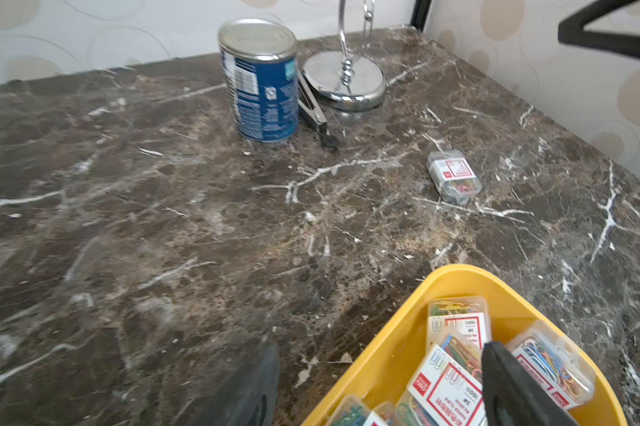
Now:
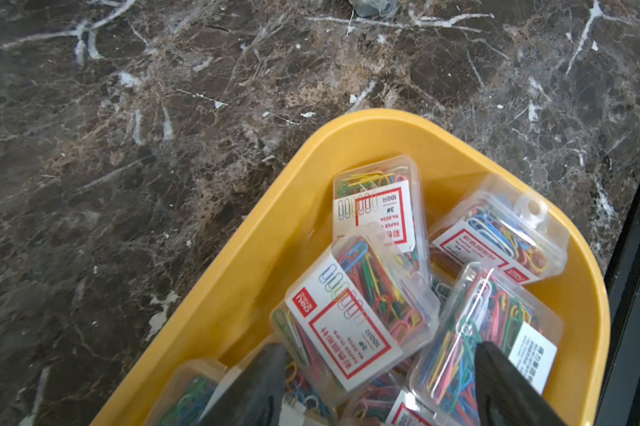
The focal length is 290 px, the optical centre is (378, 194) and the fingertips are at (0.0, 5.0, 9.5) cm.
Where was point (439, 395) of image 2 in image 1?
out of view
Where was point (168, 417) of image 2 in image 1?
out of view
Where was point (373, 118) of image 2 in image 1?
[465, 269]
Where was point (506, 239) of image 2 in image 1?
[550, 367]
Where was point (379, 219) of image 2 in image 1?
[462, 335]
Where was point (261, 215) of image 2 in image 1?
[397, 321]
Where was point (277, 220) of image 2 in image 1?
[401, 325]
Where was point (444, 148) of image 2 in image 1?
[507, 297]
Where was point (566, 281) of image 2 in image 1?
[596, 410]
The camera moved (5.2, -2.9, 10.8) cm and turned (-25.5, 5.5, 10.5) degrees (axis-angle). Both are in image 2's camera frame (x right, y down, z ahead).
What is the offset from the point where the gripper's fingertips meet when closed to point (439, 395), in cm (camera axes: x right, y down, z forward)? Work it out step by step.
Same point in image 1: out of view, so can't triangulate
Depth ≈ 12.2 cm
Right of the camera ≈ 2.6 cm
Down from the camera ≈ 8.0 cm
From the fingertips = (right, down, depth) - fingertips = (2.6, 8.0, 12.2) - (0.0, 5.0, 9.5) = (2.6, 3.0, 2.7) cm
Between the fingers? no
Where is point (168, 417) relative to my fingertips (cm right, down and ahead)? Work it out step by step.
Same point in image 1: out of view, so can't triangulate
Depth ≈ 10.9 cm
Right of the camera ≈ -7.9 cm
Down from the camera ≈ 7.9 cm
From the fingertips = (right, down, depth) - fingertips = (-7.9, 7.9, 10.9) - (0.0, 5.0, 9.5) = (-7.9, 2.9, 1.4) cm
Between the fingers? no
